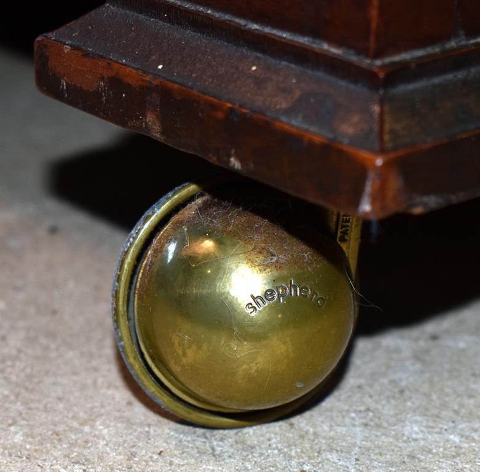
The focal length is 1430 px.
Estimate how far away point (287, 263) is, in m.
0.290
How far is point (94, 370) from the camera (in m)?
0.335
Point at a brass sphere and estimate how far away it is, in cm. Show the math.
Pixel: (240, 302)
Endpoints: (168, 405), (310, 206)
Apparent span = √((310 − 168)² + (405 − 206)²) = 244 px
Physical span ≈ 5.0 cm
Distance from the camera = focal length × physical span ÷ apparent span = 1430 × 5.0 ÷ 244 = 29.3 cm
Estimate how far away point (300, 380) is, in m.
0.294
